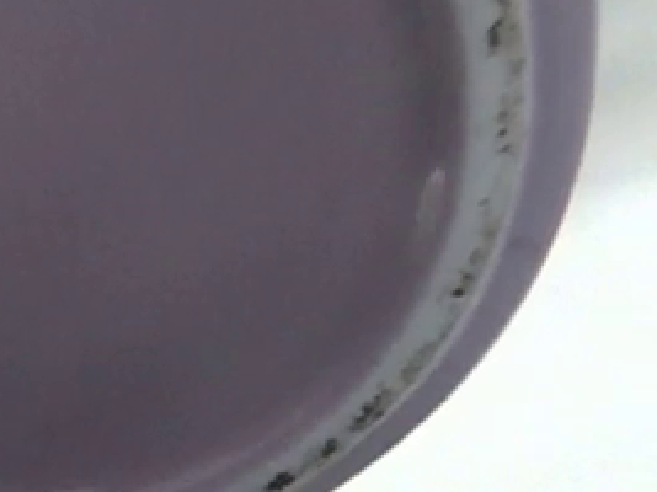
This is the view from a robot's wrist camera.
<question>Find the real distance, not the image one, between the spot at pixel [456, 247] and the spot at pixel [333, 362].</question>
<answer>13 mm.</answer>
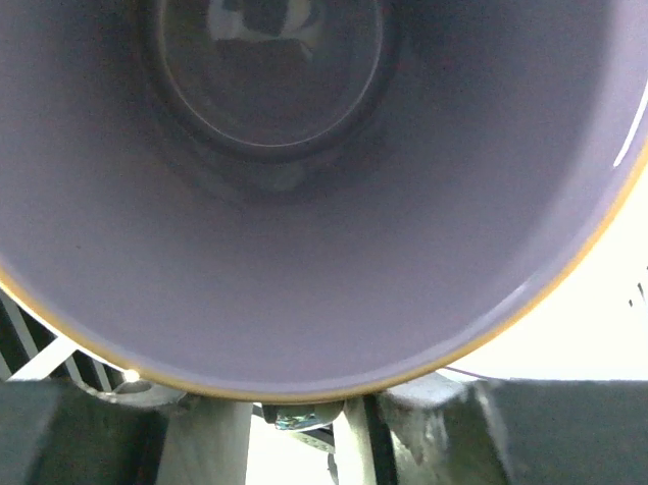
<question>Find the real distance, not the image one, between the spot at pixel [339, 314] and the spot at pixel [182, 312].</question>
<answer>27 mm.</answer>
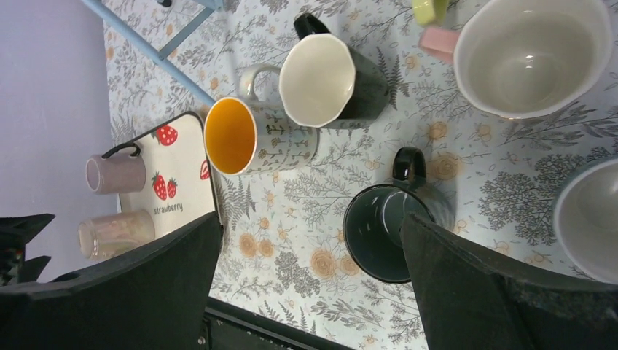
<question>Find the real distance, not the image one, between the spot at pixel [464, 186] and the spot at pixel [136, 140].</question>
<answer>651 mm.</answer>
